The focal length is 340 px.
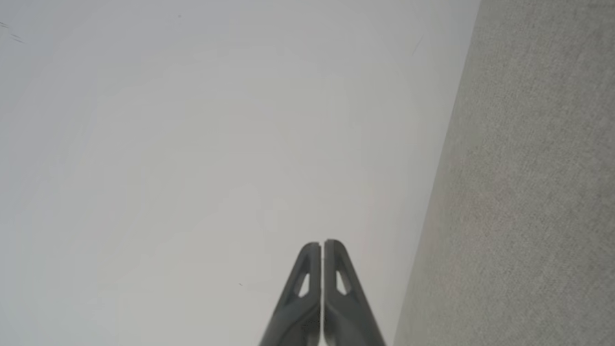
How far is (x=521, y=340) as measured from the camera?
0.211m

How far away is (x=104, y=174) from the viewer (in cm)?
52.0

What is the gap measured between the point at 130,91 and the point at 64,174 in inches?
6.77

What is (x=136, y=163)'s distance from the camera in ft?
1.692

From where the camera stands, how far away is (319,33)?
46.3 centimetres

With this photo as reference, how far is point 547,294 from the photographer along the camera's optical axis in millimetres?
191

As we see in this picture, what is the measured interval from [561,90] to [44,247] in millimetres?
723

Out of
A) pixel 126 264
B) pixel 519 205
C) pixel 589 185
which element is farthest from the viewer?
pixel 126 264

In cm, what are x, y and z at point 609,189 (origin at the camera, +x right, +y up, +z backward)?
(14.4, -0.8, -15.5)

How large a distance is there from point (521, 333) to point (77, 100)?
580 millimetres

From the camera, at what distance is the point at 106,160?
1.687 ft

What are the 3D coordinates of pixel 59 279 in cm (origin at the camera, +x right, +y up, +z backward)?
(-44.0, -19.0, -59.1)

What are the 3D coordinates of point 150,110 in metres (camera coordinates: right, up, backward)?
(-0.225, 0.088, -0.493)

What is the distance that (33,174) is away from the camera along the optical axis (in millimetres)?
519

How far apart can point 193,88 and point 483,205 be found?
39.6 centimetres

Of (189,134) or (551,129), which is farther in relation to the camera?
(189,134)

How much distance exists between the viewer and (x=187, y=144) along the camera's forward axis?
509 mm

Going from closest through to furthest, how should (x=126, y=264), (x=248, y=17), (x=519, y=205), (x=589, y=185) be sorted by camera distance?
(x=589, y=185)
(x=519, y=205)
(x=248, y=17)
(x=126, y=264)

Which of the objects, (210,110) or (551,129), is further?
(210,110)

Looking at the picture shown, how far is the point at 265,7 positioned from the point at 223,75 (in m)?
0.104

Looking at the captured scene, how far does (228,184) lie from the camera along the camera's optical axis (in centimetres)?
53.5

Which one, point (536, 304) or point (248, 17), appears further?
point (248, 17)

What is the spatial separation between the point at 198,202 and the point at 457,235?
1.270ft
